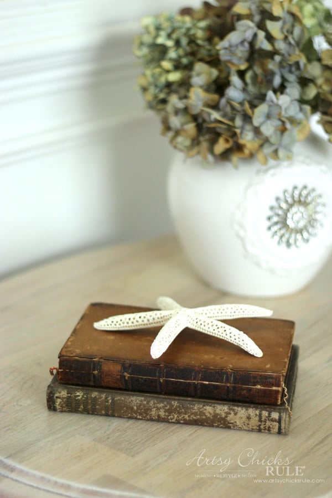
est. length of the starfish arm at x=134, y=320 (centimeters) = 6.4
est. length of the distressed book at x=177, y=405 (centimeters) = 18.6
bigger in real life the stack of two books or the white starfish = stack of two books
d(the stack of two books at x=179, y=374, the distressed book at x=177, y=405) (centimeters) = 2.5
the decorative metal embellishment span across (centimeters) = 6.1
